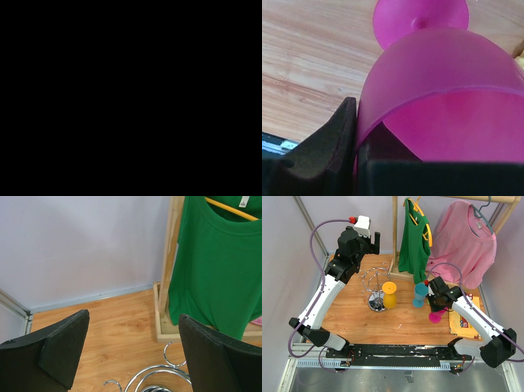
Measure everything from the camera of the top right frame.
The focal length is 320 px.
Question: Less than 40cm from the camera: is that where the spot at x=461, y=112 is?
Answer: Yes.

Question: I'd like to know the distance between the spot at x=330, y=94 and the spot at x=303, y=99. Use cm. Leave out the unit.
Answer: 2.7

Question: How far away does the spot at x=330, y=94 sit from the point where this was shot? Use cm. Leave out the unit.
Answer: 29.1

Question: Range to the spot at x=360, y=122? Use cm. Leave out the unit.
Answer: 11.1

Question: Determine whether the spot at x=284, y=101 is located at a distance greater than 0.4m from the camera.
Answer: No.

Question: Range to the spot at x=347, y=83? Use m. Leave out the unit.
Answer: 0.286

